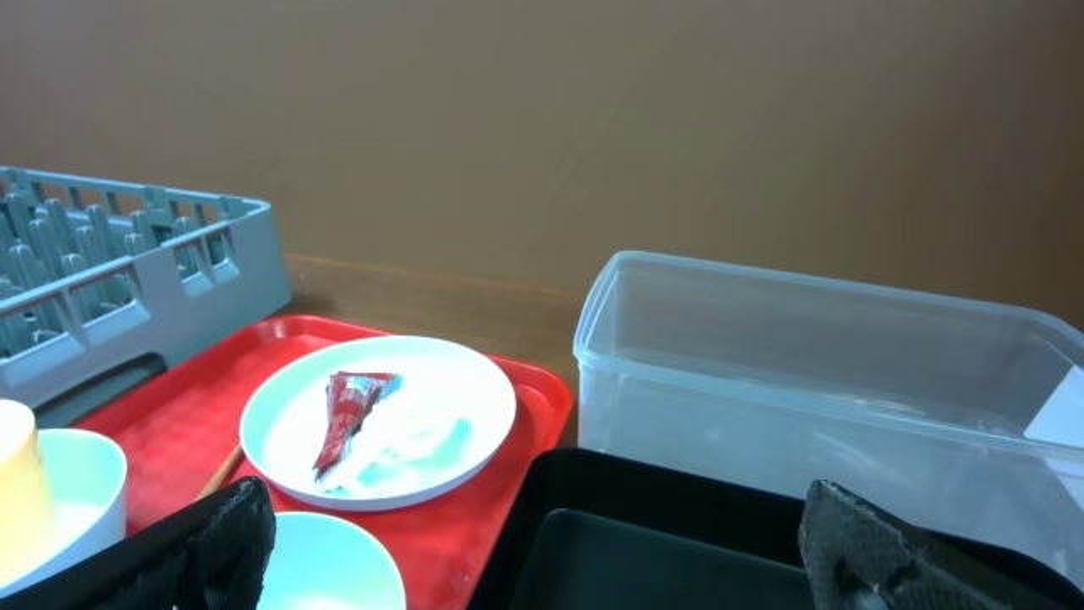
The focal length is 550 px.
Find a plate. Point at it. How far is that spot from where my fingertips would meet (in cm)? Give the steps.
Where the fingertips would meet: pixel (535, 505), depth ≈ 9.5 cm
Plate: pixel (437, 424), depth ≈ 39.2 cm
Forward = object depth - fingertip depth = 39.2 - 9.5 = 29.7 cm
Right of the fingertips ≈ -7.0 cm
Down from the fingertips ≈ 5.1 cm
Straight-line distance = √(forward² + right² + down²) = √(29.7² + (-7.0)² + 5.1²) = 30.9 cm
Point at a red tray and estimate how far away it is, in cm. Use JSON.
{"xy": [171, 422], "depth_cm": 38.3}
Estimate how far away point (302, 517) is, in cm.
26.6
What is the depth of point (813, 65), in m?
0.49
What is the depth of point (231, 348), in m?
0.46
